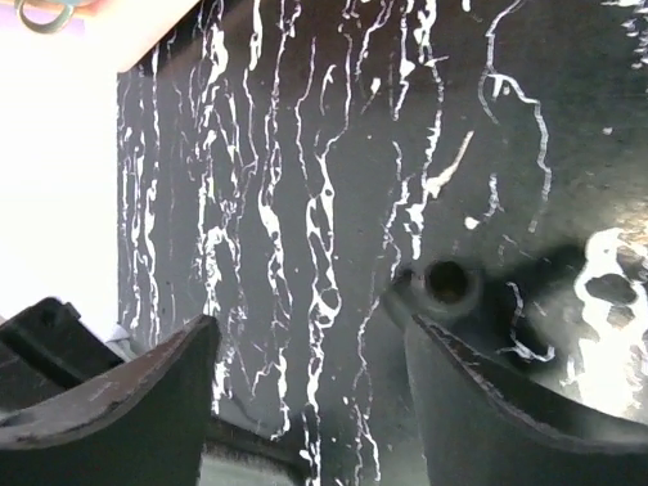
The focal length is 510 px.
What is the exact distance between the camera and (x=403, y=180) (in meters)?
0.251

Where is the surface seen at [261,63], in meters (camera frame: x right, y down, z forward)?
(-0.042, -0.120, 0.340)

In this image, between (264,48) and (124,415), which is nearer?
(124,415)

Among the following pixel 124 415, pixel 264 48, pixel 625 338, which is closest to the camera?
pixel 124 415

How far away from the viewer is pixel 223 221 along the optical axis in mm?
394

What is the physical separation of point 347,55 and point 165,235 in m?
0.280

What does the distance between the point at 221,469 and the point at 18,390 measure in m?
0.073

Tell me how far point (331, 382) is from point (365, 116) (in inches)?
6.12

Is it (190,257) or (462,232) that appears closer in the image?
(462,232)

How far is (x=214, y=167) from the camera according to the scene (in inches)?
15.74

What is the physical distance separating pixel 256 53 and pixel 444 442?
0.987 ft

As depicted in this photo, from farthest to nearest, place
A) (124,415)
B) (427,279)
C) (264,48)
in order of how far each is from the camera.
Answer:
(264,48) → (427,279) → (124,415)

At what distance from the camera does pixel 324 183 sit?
29.6 cm

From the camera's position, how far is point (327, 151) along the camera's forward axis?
29.4cm

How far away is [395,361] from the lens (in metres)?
0.260

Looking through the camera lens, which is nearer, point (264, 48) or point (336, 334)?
point (336, 334)

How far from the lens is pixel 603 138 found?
0.587 ft

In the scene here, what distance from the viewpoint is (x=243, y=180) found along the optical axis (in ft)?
1.201

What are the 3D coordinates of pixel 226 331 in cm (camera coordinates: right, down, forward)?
(-7.8, 7.0, 39.8)

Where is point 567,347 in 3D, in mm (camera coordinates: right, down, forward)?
(93, 40, 192)

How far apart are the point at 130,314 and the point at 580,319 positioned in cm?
50.6

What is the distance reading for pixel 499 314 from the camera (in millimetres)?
213

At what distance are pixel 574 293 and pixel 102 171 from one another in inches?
21.76
